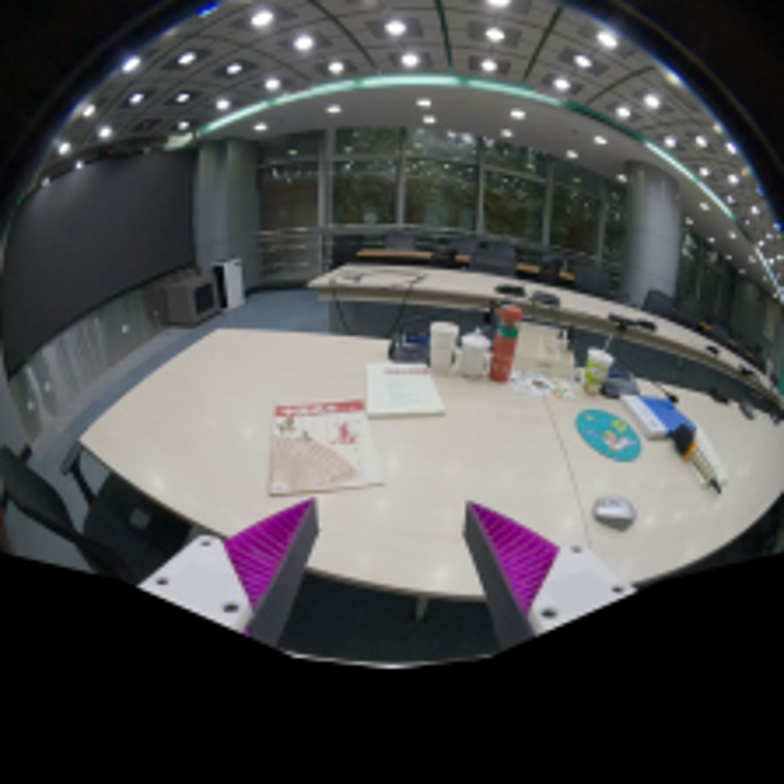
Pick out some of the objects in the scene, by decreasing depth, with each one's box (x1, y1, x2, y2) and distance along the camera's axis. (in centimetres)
black chair: [385, 231, 416, 252], 423.0 cm
black chair: [329, 234, 364, 270], 420.5 cm
black chair: [574, 262, 609, 298], 297.2 cm
black chair: [539, 259, 564, 287], 285.9 cm
black chair: [469, 248, 518, 276], 260.9 cm
white mug: [458, 329, 490, 378], 83.9 cm
red bottle: [490, 304, 522, 382], 78.7 cm
white paper booklet: [368, 364, 444, 416], 78.5 cm
green and white cup: [584, 350, 612, 396], 74.7 cm
teal round mouse pad: [574, 410, 640, 462], 63.9 cm
white paper booklet: [270, 399, 385, 494], 60.1 cm
silver computer mouse: [592, 497, 637, 528], 40.7 cm

